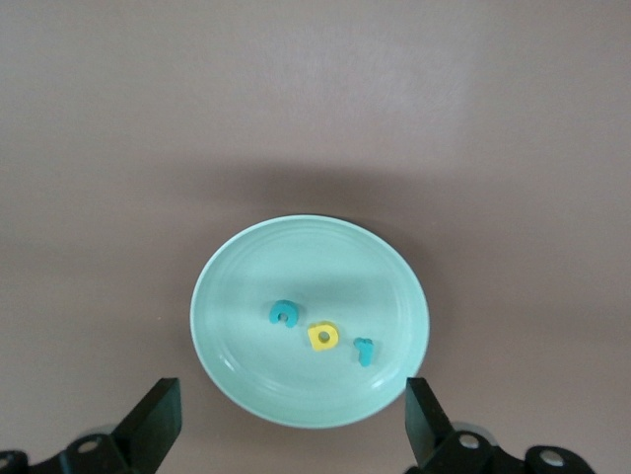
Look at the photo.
Input: What horizontal-and-vertical displacement aligns the gripper with the plate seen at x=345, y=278 (cm)?
Output: right: 3.3 cm; up: 1.6 cm
Input: what's the forward distance to the plate from the fingertips along the approach axis
Answer in cm.
Output: 16.2 cm
